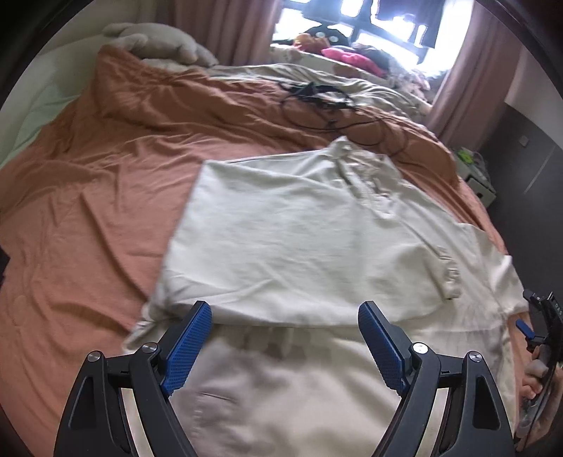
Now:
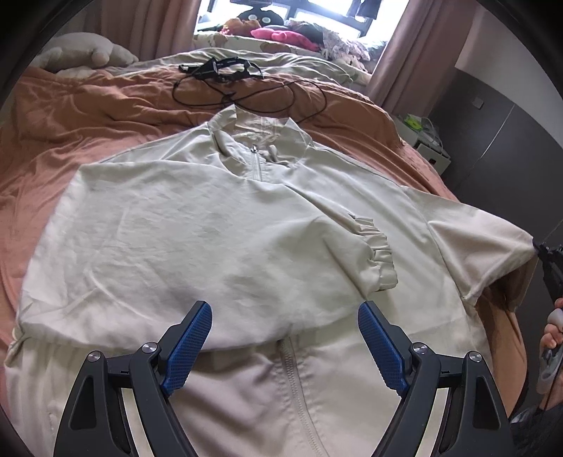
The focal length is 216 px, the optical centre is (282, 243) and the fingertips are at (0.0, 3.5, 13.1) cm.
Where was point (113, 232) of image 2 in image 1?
[274, 232]
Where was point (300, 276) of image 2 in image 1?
[411, 282]
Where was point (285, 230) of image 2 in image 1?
[402, 250]
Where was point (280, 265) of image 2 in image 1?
[400, 273]
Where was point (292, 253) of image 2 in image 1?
[406, 266]
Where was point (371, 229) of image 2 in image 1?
[447, 256]
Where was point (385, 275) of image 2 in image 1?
[455, 288]
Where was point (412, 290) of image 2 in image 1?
[466, 302]
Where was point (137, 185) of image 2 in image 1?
[284, 194]
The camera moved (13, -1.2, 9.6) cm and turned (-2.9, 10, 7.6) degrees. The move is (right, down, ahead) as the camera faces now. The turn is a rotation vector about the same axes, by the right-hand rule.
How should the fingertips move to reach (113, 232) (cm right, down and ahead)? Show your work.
Same point in image 1: (274, 232)
Lens distortion: too large to triangulate
Estimated depth ≈ 18.9 cm
Right of the camera ≈ -19.2 cm
Down from the camera ≈ -1.2 cm
Offset = (right, down, depth) − fingertips = (-19.2, -1.2, 18.9) − (0.0, 3.5, 13.1) = (-19.2, -4.7, 5.8) cm
Between the fingers? no
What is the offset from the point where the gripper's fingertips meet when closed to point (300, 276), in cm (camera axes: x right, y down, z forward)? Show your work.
Same point in image 1: (411, 282)
Lens distortion: too large to triangulate
Estimated depth ≈ 21.6 cm
Right of the camera = (x − centre x) × depth / focal length = (300 − 282) × 21.6 / 216 = 1.8 cm
Down from the camera = (y − centre y) × depth / focal length = (276 − 243) × 21.6 / 216 = 3.3 cm
Offset = (right, down, depth) − fingertips = (1.8, 3.3, 21.6) − (0.0, 3.5, 13.1) = (1.8, -0.2, 8.5) cm
Between the fingers? no
